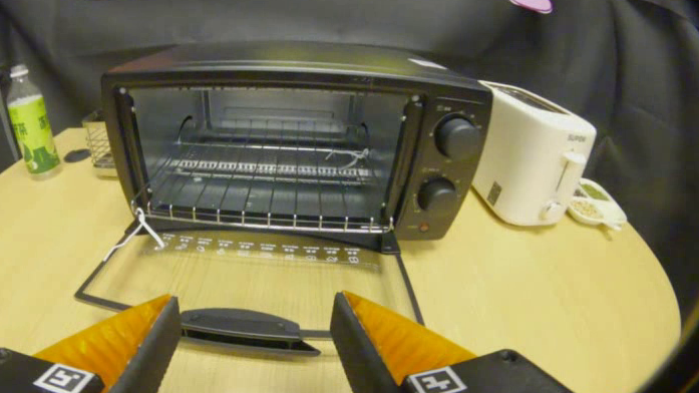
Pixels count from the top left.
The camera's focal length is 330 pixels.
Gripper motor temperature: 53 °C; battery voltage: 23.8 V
Prompt: Measure how far the green label at pixel <32, 121> and the white toaster at pixel <532, 154> are from each other. In millimeters, please.
Response: 666 mm

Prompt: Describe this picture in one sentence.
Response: A black toaster oven with its glass door open sits on a light wooden table beside a white toaster, with a bottle to the left and two orange and black gripper fingers in the foreground.

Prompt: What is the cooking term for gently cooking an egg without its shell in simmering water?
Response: Poaching

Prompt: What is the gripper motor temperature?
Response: The gripper motor temperature is 53 °C.

Prompt: does the door handle at pixel <243, 327> sit closer to the lens than the black toaster oven at pixel <303, 139> does
Return a boolean.
Response: true

Prompt: Which one's nearer, the white toaster at pixel <532, 154> or the spot at <425, 366>?
Response: the spot at <425, 366>

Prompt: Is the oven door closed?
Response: No, it's open.

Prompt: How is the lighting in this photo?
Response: The scene is brightly and fairly evenly lit, though the backdrop is dark.

Prompt: Could you check if the green label at pixel <32, 121> is closer to the camera than 100 mm? Return a boolean.
Response: false

